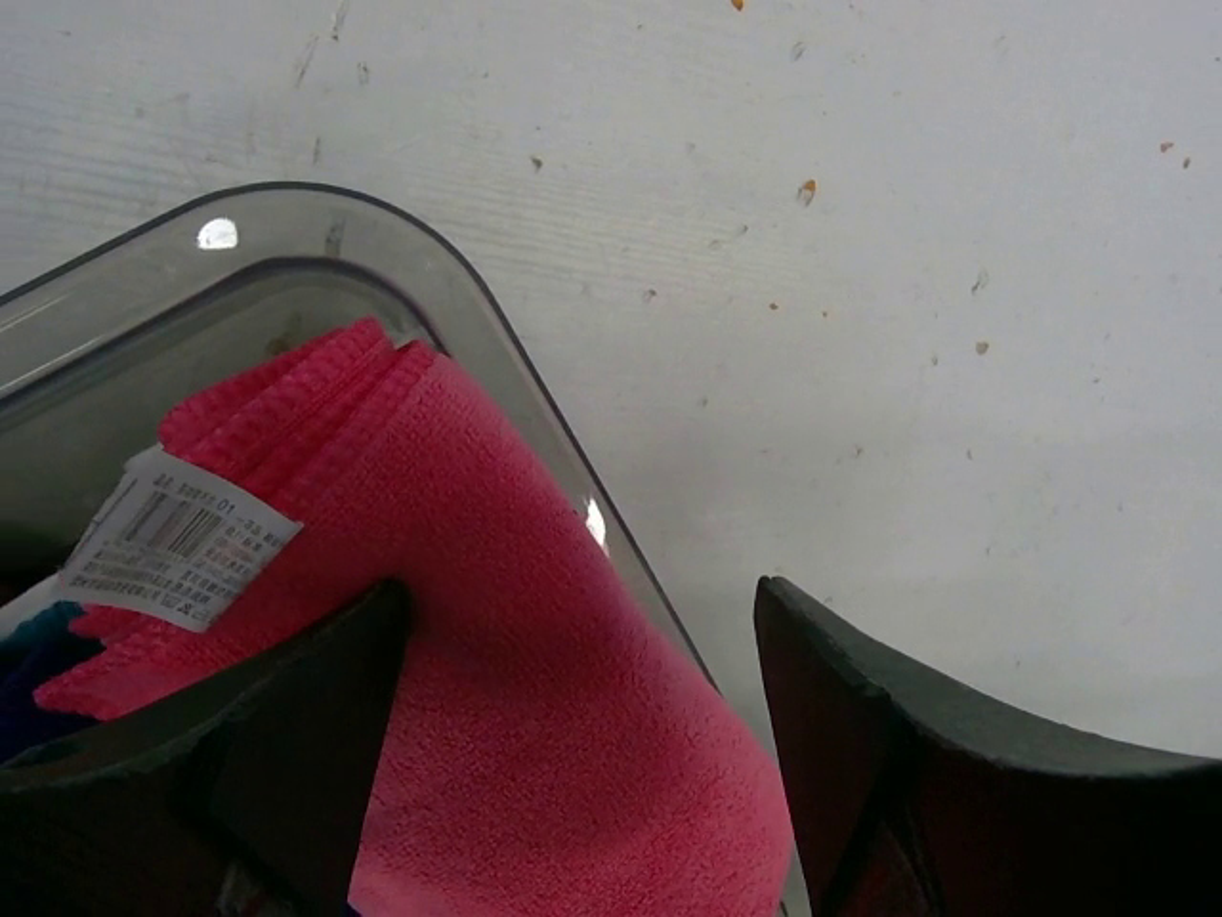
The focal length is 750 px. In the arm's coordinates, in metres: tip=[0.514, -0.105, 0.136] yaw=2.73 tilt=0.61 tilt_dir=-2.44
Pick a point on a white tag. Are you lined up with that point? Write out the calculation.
White tag: at (180, 539)
Where the gripper would land if lowered straight down: (578, 581)
Error right in the picture ~ -0.069 m
Error up in the picture ~ 0.019 m
Picture right, in the arm's axes = (cos(yaw), sin(yaw)) = (cos(2.73), sin(2.73)) = (-0.916, 0.400)
Picture up, in the arm's axes = (-sin(yaw), cos(yaw)) = (-0.400, -0.916)
Move = error right * picture right + error up * picture up = -0.069 * (-0.916, 0.400) + 0.019 * (-0.400, -0.916) = (0.056, -0.045) m
New position = tip + move = (0.514, -0.105) + (0.056, -0.045) = (0.570, -0.150) m
Length of the move = sqrt(0.056**2 + (-0.045)**2) = 0.072 m
Lined up (within 0.02 m)? 0.072 >= 0.02, so no
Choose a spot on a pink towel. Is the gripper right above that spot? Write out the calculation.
Pink towel: at (566, 772)
Where the gripper would land if lowered straight down: (578, 581)
Error right in the picture ~ -0.004 m
Error up in the picture ~ -0.043 m
Picture right, in the arm's axes = (cos(yaw), sin(yaw)) = (cos(2.73), sin(2.73)) = (-0.916, 0.400)
Picture up, in the arm's axes = (-sin(yaw), cos(yaw)) = (-0.400, -0.916)
Move = error right * picture right + error up * picture up = -0.004 * (-0.916, 0.400) + (-0.043) * (-0.400, -0.916) = (0.021, 0.038) m
New position = tip + move = (0.514, -0.105) + (0.021, 0.038) = (0.535, -0.067) m
Length of the move = sqrt(0.021**2 + 0.038**2) = 0.043 m
Lined up (within 0.02 m)? 0.043 >= 0.02, so no
